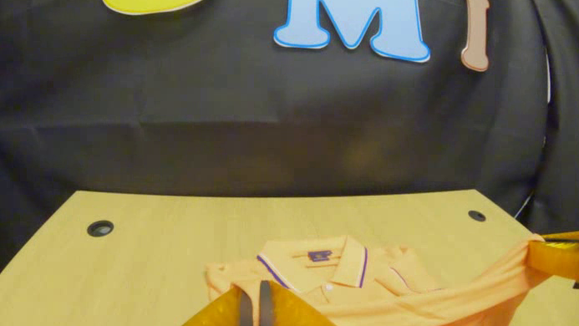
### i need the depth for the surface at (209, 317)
99 millimetres or so.

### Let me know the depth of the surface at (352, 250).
About 424 millimetres from the camera.

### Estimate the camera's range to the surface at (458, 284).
The depth is 353 millimetres.

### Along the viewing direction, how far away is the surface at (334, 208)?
About 582 millimetres from the camera.

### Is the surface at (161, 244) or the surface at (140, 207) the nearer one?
It's the surface at (161, 244).

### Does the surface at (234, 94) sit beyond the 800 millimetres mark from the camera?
no

